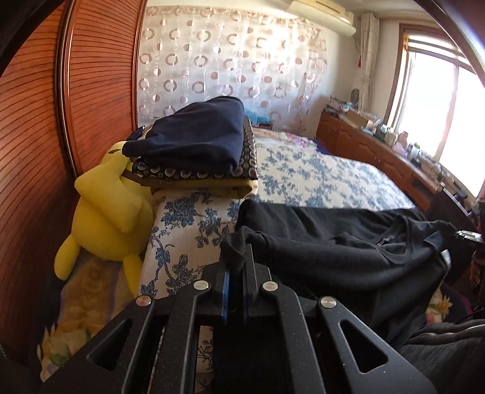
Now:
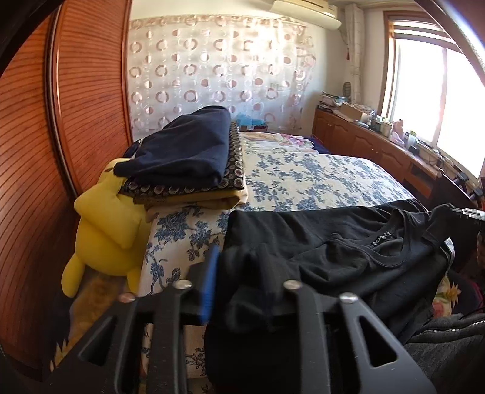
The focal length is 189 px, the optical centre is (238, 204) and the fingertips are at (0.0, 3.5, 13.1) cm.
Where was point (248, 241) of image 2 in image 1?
[264, 229]
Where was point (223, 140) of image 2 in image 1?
[239, 130]
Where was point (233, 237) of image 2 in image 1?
[249, 224]
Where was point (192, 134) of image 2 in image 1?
[207, 120]
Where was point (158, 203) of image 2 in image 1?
[167, 186]
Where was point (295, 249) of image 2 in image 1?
[307, 241]
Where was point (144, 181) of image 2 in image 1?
[154, 162]
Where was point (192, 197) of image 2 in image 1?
[203, 183]
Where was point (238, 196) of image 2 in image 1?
[250, 186]
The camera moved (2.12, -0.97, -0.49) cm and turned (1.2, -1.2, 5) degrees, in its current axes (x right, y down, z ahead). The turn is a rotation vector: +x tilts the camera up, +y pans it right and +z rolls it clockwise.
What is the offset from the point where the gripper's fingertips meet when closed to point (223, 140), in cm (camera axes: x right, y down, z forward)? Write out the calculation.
In image 1: (239, 130)
Lens distortion: small
With the camera's turn undone = (239, 130) rotated by (-1.2, 1.2, -5) degrees = (237, 135)
Parallax in x = 237 - 223 = 14 px
Pixels from centre = 237 - 238 = -1 px
Depth = (focal length * move right - pixels from centre * move ahead) / parallax = (189 * 2.12 - (-1) * (-0.49)) / 14 = (400.68 - 0.49) / 14 = 400.19 / 14 = 28.6 cm
Right of the camera: about -2.3 cm
Down from the camera: about -10.0 cm
Offset = (right, down, depth) - fingertips = (-2.3, -10.0, 28.6) - (0.0, 3.5, 13.1) = (-2.3, -13.5, 15.5) cm
Between the fingers? no
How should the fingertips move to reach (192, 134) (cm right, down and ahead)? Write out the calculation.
In image 1: (207, 120)
Lens distortion: too large to triangulate
Estimated depth: about 29.4 cm
Right of the camera: about -7.7 cm
Down from the camera: about -11.7 cm
Offset = (right, down, depth) - fingertips = (-7.7, -11.7, 29.4) - (0.0, 3.5, 13.1) = (-7.7, -15.2, 16.3) cm
Between the fingers? no
